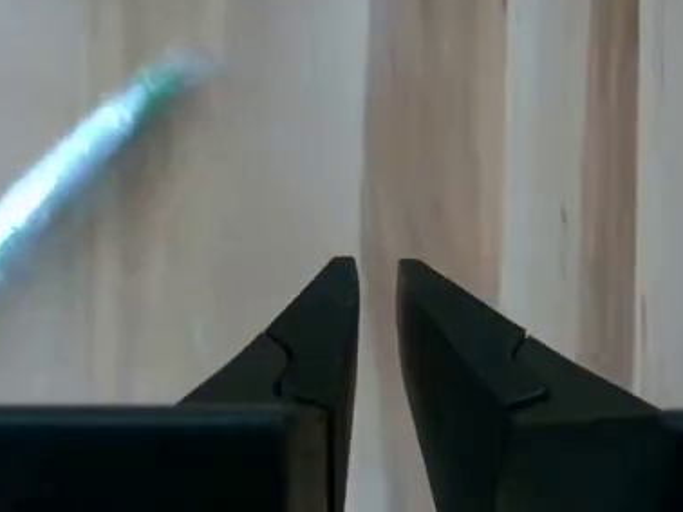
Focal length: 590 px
Is the separation between the green toothbrush at (6,243) and the tool tip below 5 centimeters? Answer yes or no. -> No
